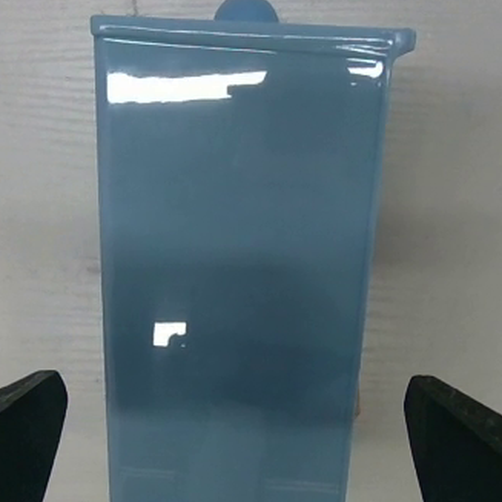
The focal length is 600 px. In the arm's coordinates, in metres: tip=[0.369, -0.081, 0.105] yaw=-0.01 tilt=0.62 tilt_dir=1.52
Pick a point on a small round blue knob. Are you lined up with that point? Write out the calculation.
Small round blue knob: pixel (243, 8)
Spot straight below the gripper: (234, 369)
Error right in the image ≈ 0.003 m
Error up in the image ≈ 0.103 m
Image right, in the arm's axes = (cos(yaw), sin(yaw)) = (cos(-0.01), sin(-0.01)) = (1.000, -0.010)
Image up, in the arm's axes = (-sin(yaw), cos(yaw)) = (0.010, 1.000)
Move = error right * image right + error up * image up = 0.003 * (1.000, -0.010) + 0.103 * (0.010, 1.000) = (0.004, 0.103) m
New position = tip + move = (0.369, -0.081) + (0.004, 0.103) = (0.373, 0.022) m
Distance to move = sqrt(0.004^2 + 0.103^2) = 0.103 m
Lined up (within 0.02 m)? 0.103 >= 0.02, so no
